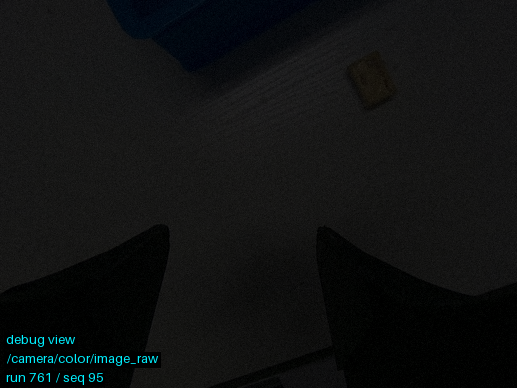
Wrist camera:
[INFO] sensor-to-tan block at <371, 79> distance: 22.0 cm
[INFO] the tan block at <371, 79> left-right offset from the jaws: right 8.8 cm
